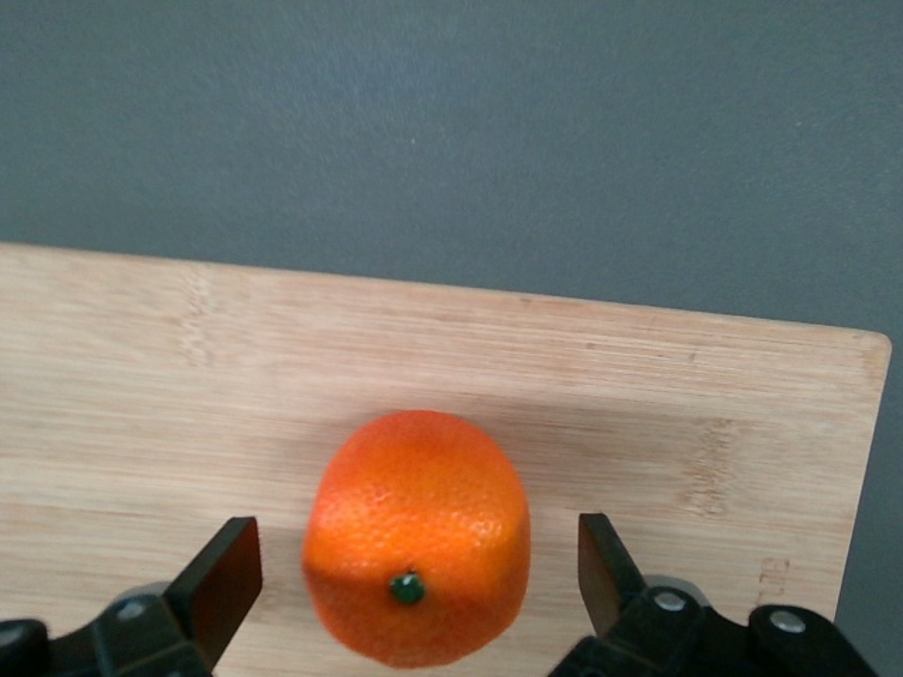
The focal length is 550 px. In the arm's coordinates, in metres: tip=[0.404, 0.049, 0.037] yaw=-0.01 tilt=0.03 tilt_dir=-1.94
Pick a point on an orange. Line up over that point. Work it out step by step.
Orange: at (415, 550)
Spot straight below the gripper: (421, 551)
Offset right in the image ≈ 0.001 m
Offset up in the image ≈ 0.016 m
Image right, in the arm's axes = (cos(yaw), sin(yaw)) = (cos(-0.01), sin(-0.01)) = (1.000, -0.010)
Image up, in the arm's axes = (-sin(yaw), cos(yaw)) = (0.010, 1.000)
Move = offset right * image right + offset up * image up = 0.001 * (1.000, -0.010) + 0.016 * (0.010, 1.000) = (0.001, 0.016) m
New position = tip + move = (0.404, 0.049) + (0.001, 0.016) = (0.405, 0.065) m
Distance to move = sqrt(0.001^2 + 0.016^2) = 0.016 m
Lined up to begin with (within 0.02 m)? 0.016 < 0.02, so yes
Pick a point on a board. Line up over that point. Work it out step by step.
Board: at (179, 395)
Spot straight below the gripper: (421, 551)
Offset right in the image ≈ -0.084 m
Offset up in the image ≈ 0.044 m
Image right, in the arm's axes = (cos(yaw), sin(yaw)) = (cos(-0.01), sin(-0.01)) = (1.000, -0.010)
Image up, in the arm's axes = (-sin(yaw), cos(yaw)) = (0.010, 1.000)
Move = offset right * image right + offset up * image up = -0.084 * (1.000, -0.010) + 0.044 * (0.010, 1.000) = (-0.084, 0.045) m
New position = tip + move = (0.404, 0.049) + (-0.084, 0.045) = (0.320, 0.094) m
Distance to move = sqrt((-0.084)^2 + 0.045^2) = 0.095 m
Lined up to begin with (within 0.02 m)? 0.095 >= 0.02, so no
